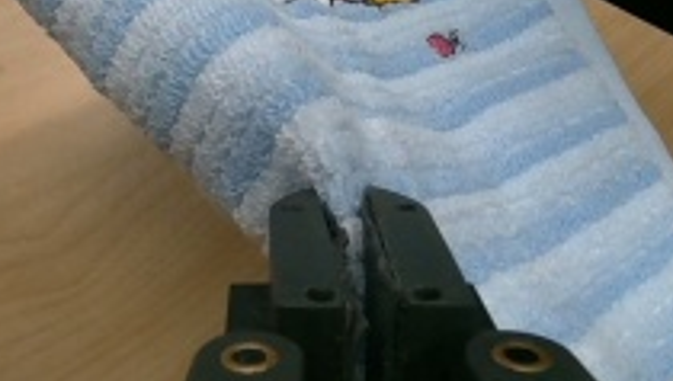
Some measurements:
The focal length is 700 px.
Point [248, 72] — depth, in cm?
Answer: 12.2 centimeters
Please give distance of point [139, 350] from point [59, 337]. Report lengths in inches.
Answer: 1.0 inches
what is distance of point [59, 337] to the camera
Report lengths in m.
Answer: 0.219 meters
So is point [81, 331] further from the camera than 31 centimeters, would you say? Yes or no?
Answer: no
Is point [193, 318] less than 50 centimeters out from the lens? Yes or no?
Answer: yes
